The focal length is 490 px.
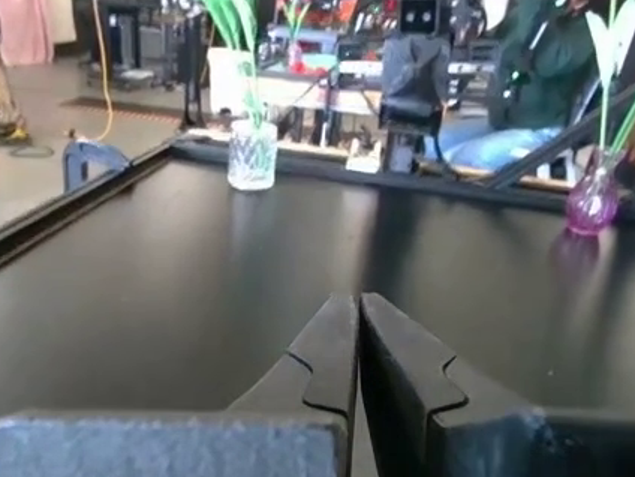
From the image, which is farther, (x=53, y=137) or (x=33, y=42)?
(x=33, y=42)

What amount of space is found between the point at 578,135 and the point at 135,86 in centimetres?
525.2

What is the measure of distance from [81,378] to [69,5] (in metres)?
5.842

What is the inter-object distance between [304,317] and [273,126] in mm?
341

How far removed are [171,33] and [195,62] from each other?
36.61 inches

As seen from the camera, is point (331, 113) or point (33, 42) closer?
point (331, 113)

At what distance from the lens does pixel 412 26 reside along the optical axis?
1.809ft

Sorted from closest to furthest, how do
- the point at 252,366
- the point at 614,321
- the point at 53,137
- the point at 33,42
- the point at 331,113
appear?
the point at 252,366, the point at 614,321, the point at 331,113, the point at 53,137, the point at 33,42

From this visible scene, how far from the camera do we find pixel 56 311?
37.1 centimetres

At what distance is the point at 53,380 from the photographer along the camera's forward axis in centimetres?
30.5

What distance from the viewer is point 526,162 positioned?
2.299ft

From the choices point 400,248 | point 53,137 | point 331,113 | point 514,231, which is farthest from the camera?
point 53,137

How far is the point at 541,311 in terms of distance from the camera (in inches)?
17.49

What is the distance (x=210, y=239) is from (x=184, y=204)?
0.101 metres

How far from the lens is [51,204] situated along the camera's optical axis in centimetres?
52.0

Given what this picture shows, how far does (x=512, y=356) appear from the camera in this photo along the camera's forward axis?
376 millimetres

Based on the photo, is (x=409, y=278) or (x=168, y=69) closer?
(x=409, y=278)

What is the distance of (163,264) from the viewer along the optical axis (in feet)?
1.489

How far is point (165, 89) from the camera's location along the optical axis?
17.188 ft

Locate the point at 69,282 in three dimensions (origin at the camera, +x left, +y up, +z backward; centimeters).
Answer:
(21.0, -3.7, -40.8)

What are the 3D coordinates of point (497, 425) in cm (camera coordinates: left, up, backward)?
(-1.7, -1.8, -4.6)

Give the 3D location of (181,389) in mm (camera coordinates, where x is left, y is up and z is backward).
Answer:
(87, -96, -310)

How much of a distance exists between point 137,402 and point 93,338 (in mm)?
77
